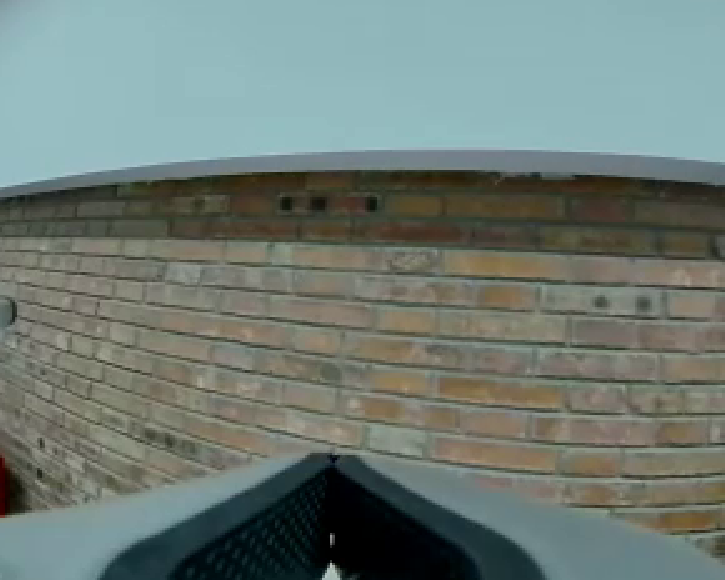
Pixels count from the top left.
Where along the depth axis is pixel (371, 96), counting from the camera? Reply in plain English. Somewhere near 63.6 cm.
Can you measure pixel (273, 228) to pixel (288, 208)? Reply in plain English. It comes to 5.6 cm.
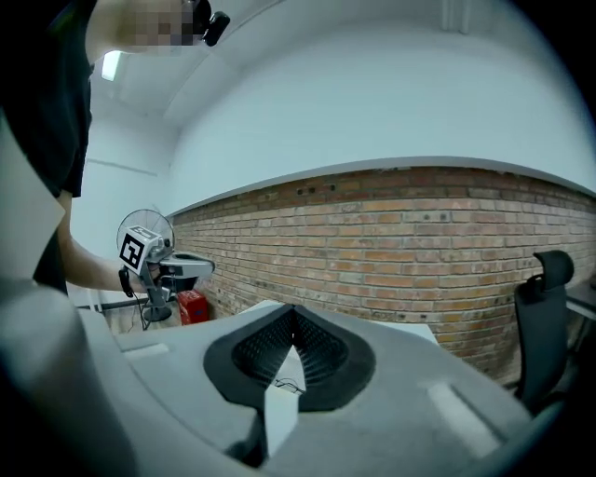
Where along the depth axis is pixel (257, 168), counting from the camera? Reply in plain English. Somewhere near 78.4 cm.
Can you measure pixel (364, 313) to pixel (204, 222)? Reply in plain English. It comes to 161.2 cm.
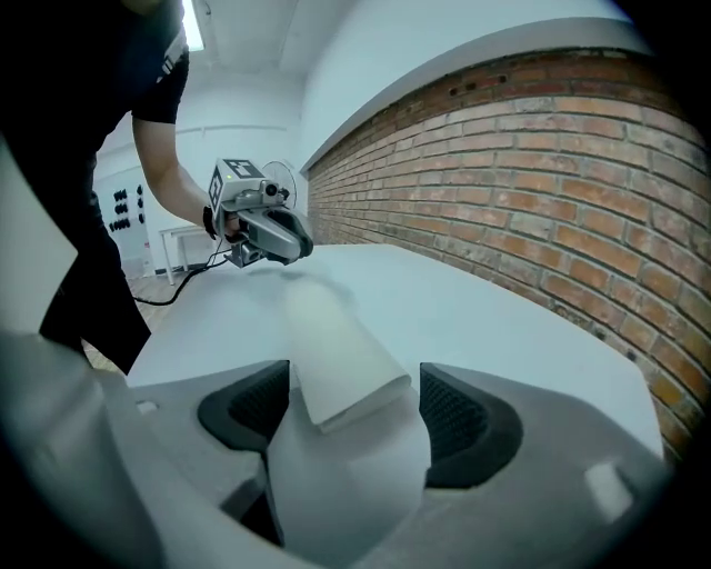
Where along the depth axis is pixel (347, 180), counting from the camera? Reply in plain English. Somewhere near 117.3 cm.
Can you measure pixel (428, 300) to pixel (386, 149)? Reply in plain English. It comes to 88.1 cm.
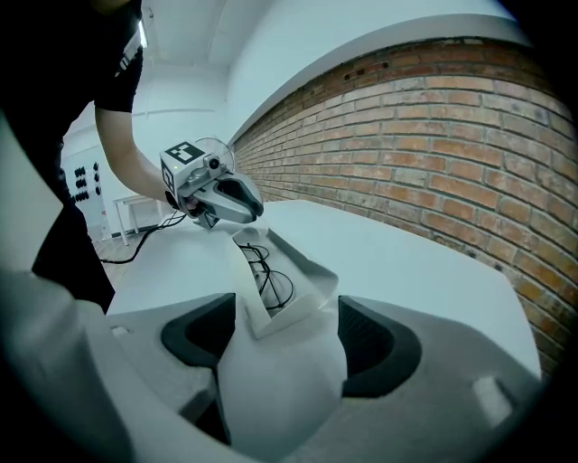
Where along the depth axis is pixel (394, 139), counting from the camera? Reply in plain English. Somewhere near 36.2 cm.
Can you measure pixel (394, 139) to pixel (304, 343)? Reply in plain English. It comes to 61.9 cm.
